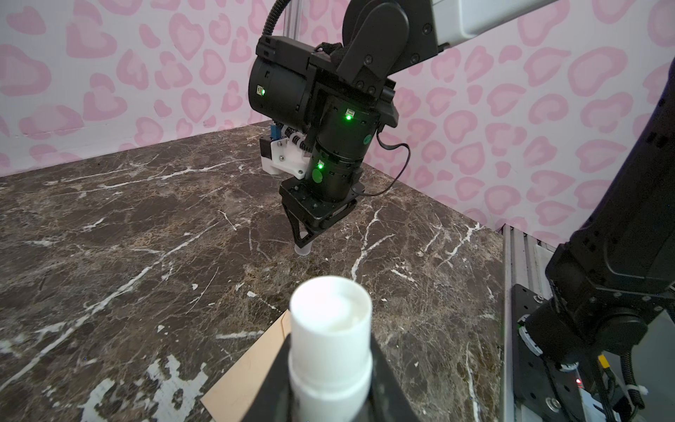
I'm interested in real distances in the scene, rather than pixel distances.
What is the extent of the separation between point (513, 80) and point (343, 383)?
640 mm

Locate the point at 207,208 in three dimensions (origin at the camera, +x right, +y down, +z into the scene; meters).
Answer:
(-0.203, -0.004, 0.397)

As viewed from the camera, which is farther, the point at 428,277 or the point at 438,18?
the point at 428,277

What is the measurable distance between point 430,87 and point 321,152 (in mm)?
471

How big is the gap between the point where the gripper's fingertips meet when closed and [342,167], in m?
0.178

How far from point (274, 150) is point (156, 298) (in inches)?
8.33

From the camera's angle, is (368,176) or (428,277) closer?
(428,277)

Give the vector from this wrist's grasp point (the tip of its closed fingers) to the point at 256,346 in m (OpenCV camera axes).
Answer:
(-0.076, 0.086, 0.160)

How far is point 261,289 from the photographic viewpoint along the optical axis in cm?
30.7

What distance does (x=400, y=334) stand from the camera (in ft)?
0.994

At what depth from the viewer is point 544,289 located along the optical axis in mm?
430

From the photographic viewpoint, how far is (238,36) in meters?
0.588

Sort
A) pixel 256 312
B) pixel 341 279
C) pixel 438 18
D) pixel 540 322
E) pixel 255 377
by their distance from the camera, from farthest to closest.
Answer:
1. pixel 540 322
2. pixel 256 312
3. pixel 255 377
4. pixel 438 18
5. pixel 341 279

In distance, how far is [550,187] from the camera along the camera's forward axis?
1.695 feet

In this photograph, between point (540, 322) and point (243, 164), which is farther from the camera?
point (243, 164)

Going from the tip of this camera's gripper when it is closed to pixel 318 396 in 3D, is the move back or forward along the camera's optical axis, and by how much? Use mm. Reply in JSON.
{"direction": "back", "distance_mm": 34}

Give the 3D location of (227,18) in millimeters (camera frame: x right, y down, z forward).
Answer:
(-234, -417, 548)

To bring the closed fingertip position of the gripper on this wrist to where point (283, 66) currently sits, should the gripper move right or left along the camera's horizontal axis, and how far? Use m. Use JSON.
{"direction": "left", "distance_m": 0.040}

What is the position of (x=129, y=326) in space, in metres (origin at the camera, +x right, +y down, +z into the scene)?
(-0.206, 0.112, 0.244)

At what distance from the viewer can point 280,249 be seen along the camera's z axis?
36.5 centimetres

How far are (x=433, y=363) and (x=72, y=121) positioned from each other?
671 mm

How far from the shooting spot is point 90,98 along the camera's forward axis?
0.420 metres

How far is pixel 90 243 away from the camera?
303mm

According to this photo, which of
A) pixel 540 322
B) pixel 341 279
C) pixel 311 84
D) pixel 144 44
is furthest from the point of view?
pixel 144 44

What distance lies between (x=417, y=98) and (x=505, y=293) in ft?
1.466

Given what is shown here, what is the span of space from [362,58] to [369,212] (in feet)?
1.111

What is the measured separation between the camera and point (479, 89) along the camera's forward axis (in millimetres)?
522
